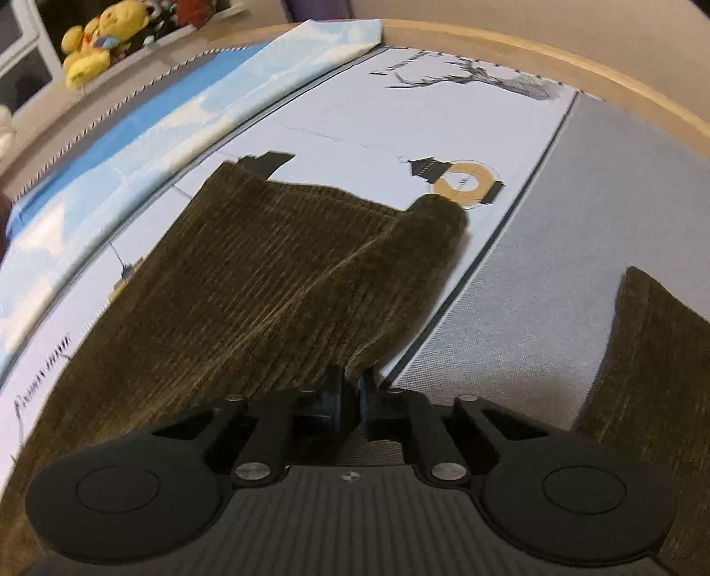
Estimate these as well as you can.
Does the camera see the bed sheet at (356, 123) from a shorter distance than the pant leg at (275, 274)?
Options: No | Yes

No

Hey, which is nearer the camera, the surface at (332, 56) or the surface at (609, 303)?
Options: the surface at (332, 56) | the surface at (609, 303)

the surface at (609, 303)

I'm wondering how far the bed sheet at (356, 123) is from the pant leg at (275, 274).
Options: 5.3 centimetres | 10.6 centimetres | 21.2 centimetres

21.2 centimetres

